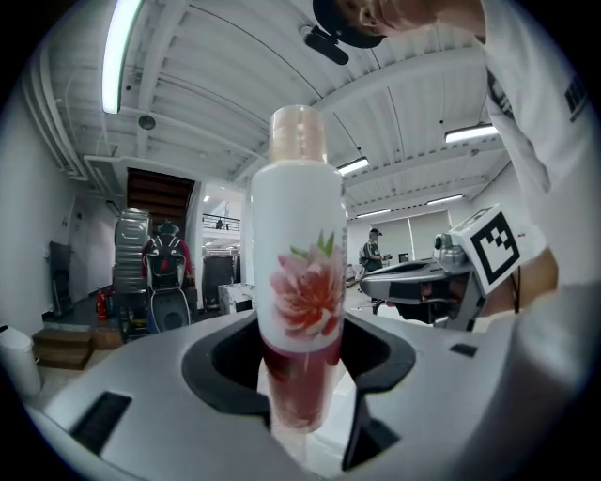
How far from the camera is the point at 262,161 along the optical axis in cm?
214.6

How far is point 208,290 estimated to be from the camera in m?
2.392

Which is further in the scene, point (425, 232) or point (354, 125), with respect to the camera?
point (425, 232)

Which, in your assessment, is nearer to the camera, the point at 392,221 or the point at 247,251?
the point at 247,251

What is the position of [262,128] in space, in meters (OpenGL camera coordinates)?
(-0.544, 1.670, -1.707)

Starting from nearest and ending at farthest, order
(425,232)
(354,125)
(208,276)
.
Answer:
(354,125) → (208,276) → (425,232)

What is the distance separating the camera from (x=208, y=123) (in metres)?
1.406

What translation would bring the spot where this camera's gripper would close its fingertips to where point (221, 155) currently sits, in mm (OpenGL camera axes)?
(-1407, 1605, -1996)

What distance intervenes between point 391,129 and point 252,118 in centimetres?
211.6

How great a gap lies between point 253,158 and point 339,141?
151.1cm

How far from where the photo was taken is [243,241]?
2846 millimetres

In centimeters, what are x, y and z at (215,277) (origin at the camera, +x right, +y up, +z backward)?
(-167.4, -70.0, -253.9)

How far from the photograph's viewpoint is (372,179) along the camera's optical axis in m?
2.883

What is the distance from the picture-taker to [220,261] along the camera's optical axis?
265.8 centimetres

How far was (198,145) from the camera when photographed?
1.737 metres

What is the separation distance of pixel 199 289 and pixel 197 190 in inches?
79.79

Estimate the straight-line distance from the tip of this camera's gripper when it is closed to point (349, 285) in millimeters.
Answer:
6060

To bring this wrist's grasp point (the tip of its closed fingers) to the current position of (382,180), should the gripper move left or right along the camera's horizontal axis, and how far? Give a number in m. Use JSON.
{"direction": "right", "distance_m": 2.232}

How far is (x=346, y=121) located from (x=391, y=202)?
148.85 inches

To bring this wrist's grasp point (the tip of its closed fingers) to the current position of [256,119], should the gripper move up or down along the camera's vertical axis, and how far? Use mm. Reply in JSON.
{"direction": "up", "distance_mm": 1736}

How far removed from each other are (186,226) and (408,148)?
513.0 centimetres

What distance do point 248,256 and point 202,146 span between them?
220.7 centimetres

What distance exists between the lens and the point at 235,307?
78.28 inches

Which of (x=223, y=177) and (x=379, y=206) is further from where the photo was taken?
(x=379, y=206)

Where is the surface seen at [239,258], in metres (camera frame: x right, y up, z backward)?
(-1.397, -0.383, -3.156)

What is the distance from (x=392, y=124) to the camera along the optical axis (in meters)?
1.572

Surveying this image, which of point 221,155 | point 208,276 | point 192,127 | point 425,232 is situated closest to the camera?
point 192,127
